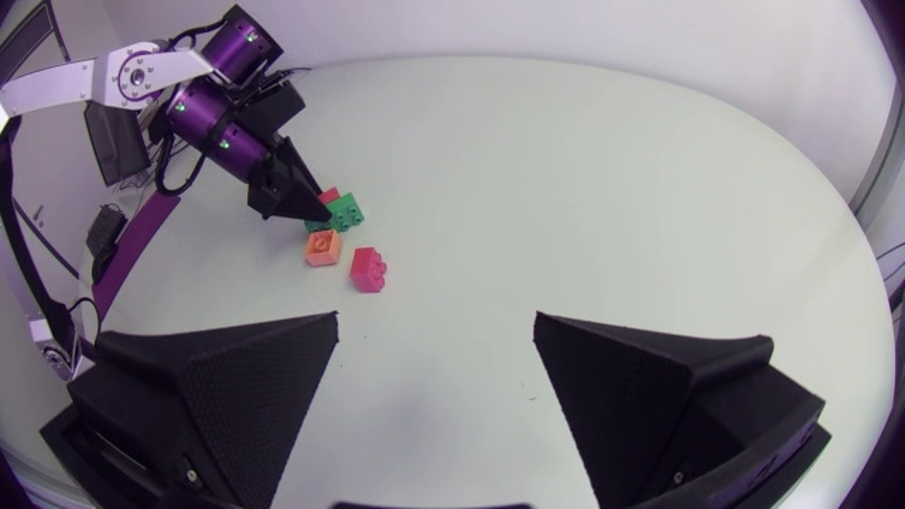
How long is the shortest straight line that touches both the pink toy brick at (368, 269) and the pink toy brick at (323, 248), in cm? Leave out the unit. 3.8
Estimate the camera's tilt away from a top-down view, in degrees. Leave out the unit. 37
